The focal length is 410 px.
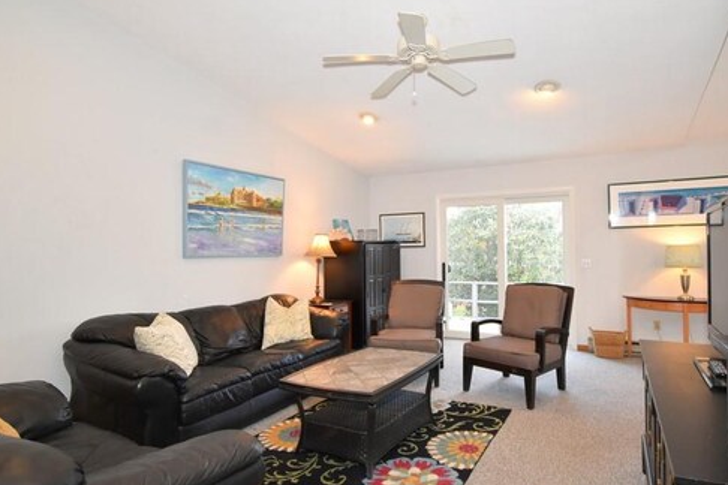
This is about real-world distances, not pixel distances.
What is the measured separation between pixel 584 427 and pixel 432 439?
1.11 meters

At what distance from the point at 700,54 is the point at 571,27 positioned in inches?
41.5

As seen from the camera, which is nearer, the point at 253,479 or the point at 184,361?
the point at 253,479

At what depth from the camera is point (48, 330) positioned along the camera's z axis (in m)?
2.94

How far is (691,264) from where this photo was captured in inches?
162

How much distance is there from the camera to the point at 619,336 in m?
4.48

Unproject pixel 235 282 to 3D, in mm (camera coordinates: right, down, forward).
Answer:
(-1254, 395, 4244)

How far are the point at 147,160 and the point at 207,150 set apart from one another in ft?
1.92

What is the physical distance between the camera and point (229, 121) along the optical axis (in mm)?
4197

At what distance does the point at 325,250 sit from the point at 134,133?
224 cm

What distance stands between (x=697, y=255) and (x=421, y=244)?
3.35 meters

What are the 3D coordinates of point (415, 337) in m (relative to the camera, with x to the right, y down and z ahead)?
(0.52, 0.93, 3.98)

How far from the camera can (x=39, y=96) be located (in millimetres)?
2902

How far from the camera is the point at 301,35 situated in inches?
124

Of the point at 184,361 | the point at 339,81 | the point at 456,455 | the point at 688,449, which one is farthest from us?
the point at 339,81

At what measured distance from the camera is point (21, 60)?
2.83 metres

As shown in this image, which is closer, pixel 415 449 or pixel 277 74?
pixel 415 449

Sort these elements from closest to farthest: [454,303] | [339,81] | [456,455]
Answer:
[456,455] → [339,81] → [454,303]

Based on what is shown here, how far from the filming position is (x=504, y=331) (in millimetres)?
3948

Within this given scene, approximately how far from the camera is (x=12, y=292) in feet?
9.13

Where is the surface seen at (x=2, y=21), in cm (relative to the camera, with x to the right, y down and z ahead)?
(-220, -136, 275)

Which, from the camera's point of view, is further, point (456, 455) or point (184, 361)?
point (184, 361)

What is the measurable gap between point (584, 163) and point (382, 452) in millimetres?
4331
